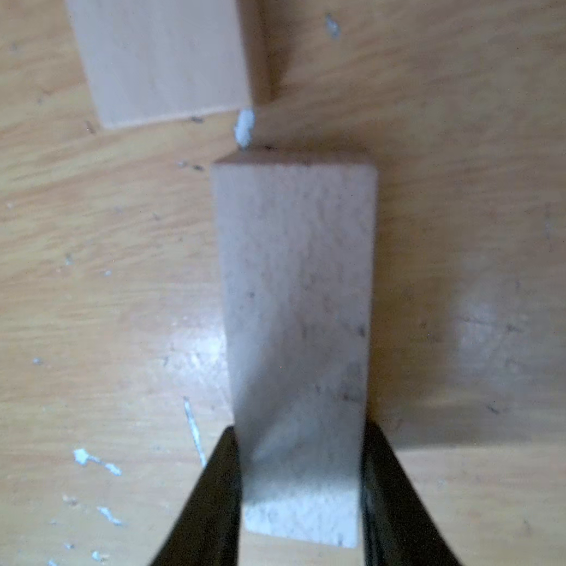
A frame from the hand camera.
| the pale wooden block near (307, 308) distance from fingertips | 45 millimetres. |
